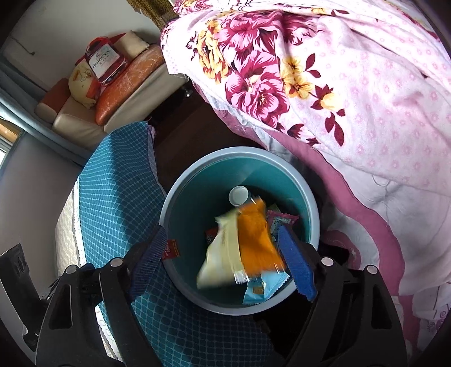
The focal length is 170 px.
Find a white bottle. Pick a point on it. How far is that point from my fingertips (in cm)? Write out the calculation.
Where the fingertips would meet: at (224, 230), depth ≈ 12.9 cm
White bottle: at (238, 196), depth ≈ 34.4 cm
Forward = object depth - fingertip depth = 34.4 - 12.9 = 21.5 cm
Right of the fingertips ≈ 3.1 cm
Down from the fingertips ≈ -0.8 cm
Total distance = √(forward² + right² + down²) = √(21.5² + 3.1² + (-0.8)²) = 21.7 cm
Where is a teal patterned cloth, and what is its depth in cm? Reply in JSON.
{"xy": [118, 192], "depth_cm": 27.2}
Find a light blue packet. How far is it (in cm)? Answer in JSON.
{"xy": [263, 289], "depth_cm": 18.3}
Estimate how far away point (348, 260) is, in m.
0.318
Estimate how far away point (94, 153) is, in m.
0.397
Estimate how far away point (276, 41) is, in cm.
12.8
